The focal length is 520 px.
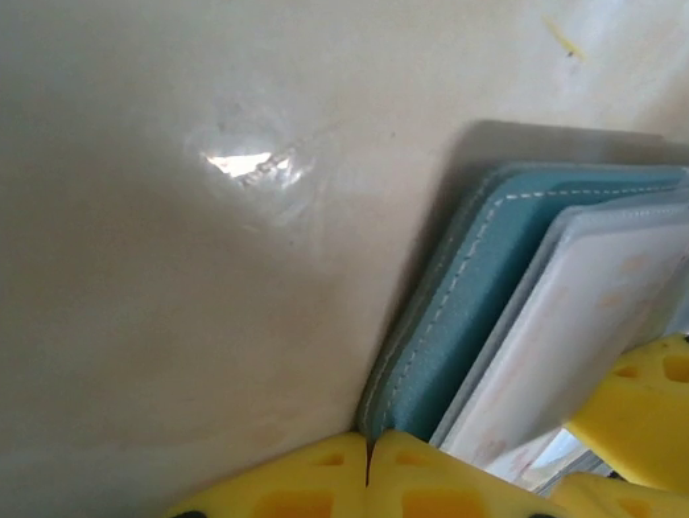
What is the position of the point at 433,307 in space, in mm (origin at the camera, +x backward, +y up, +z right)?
(-72, -7, 12)

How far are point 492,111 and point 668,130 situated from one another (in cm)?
5.6

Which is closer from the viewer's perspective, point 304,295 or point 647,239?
point 304,295

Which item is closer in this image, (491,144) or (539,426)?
(491,144)

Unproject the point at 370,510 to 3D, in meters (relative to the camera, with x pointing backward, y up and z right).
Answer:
(-0.064, -0.031, 0.003)

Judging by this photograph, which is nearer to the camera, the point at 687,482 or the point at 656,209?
the point at 656,209

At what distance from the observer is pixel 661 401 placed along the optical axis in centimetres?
12.3

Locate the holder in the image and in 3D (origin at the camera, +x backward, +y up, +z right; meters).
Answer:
(477, 290), at (-0.075, -0.005, 0.019)

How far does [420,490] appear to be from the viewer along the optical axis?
70 millimetres

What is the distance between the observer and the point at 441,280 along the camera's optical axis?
7.0 cm

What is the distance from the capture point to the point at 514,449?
12.6cm

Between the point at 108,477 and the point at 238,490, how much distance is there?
17mm

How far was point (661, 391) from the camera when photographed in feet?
0.403

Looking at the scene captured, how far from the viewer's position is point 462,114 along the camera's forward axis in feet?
0.198

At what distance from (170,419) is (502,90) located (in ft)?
0.182

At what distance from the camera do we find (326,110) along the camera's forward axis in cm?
4.9

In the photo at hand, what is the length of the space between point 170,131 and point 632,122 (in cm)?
7.9

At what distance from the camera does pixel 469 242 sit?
2.66 inches
